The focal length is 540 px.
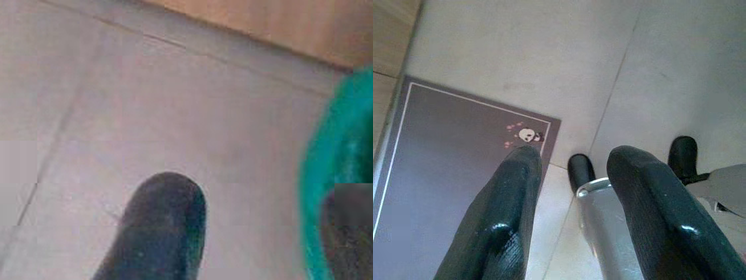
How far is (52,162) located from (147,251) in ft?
2.23

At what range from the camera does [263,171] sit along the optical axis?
697mm

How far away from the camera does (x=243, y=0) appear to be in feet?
2.14

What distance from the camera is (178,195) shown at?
87 mm

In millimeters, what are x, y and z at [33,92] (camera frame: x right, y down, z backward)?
(-212, -66, -759)

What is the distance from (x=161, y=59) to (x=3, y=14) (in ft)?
0.80

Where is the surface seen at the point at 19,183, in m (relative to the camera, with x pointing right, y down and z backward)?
(-0.223, 0.059, -0.717)

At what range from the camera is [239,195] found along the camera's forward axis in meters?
0.69

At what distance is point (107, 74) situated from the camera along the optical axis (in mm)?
759

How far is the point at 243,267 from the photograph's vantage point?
2.171ft

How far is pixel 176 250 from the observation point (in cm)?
7.0

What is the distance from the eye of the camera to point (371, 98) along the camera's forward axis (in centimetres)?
46.4

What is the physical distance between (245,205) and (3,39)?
1.378 ft

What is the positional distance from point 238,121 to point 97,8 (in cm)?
26.5

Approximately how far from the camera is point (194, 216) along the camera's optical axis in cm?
8.4

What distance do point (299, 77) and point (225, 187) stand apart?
7.28 inches

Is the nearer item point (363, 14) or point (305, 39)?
point (363, 14)

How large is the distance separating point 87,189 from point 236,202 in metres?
0.20

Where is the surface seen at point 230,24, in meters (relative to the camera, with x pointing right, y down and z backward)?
(0.059, -0.152, -0.718)
